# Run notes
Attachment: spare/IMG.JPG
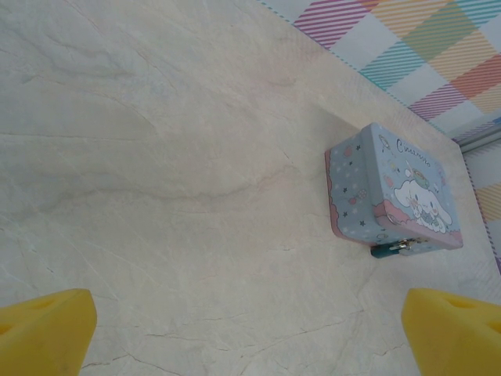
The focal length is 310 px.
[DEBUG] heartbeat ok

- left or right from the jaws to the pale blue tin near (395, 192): right
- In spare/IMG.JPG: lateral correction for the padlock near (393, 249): right
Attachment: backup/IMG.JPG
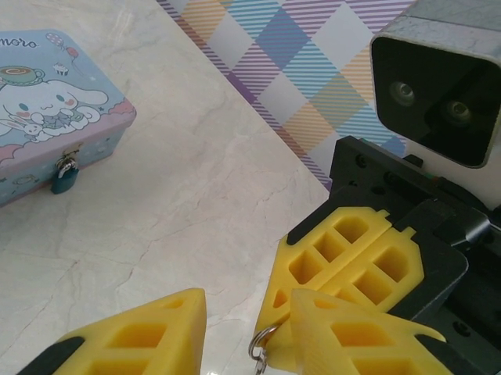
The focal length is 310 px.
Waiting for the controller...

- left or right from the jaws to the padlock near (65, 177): left
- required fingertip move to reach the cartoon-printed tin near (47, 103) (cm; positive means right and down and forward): -18, -2, 22
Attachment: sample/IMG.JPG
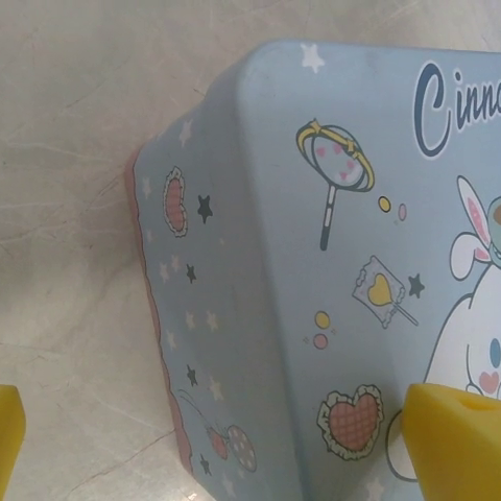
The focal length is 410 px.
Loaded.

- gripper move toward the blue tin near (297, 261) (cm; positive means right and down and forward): 2, -4, 0
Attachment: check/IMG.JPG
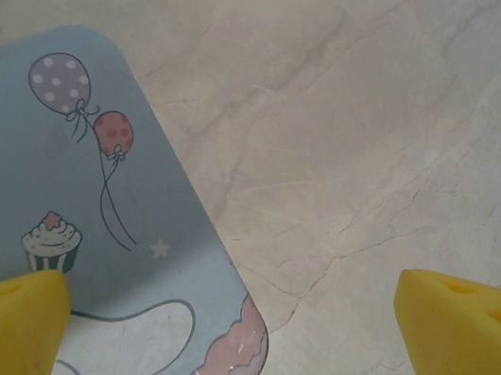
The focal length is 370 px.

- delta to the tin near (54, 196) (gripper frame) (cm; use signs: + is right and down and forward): -5, -2, 2
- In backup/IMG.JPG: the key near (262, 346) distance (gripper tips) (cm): 2
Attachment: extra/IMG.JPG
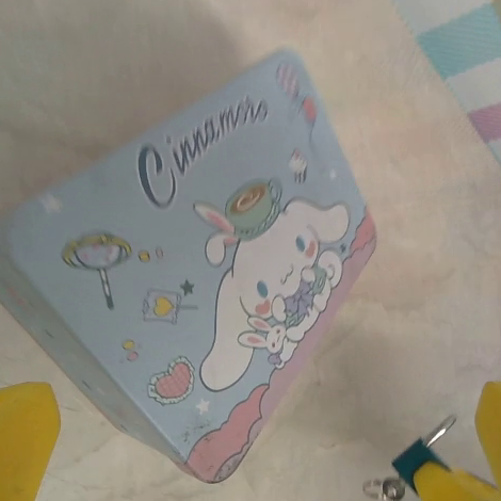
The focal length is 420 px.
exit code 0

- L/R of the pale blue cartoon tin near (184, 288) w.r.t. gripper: left
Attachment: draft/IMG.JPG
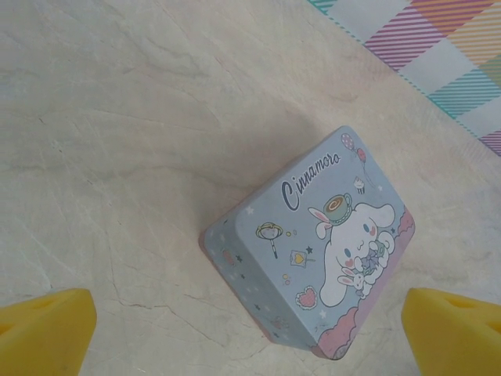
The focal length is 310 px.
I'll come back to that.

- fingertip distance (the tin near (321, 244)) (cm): 16
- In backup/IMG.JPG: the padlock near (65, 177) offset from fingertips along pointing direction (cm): 21
